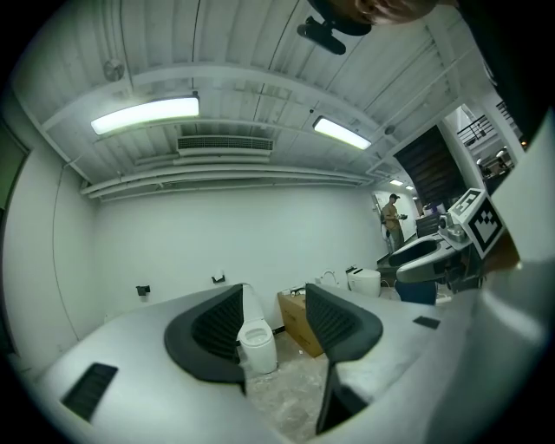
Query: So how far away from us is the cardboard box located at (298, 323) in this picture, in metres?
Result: The cardboard box located at (298, 323) sits about 1.329 m away.
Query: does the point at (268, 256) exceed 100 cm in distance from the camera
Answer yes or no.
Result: Yes.
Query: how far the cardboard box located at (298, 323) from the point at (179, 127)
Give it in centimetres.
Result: roughly 284.7 cm
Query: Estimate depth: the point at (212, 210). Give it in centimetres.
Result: 201.1 cm.
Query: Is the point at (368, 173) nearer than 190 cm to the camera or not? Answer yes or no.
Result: No.
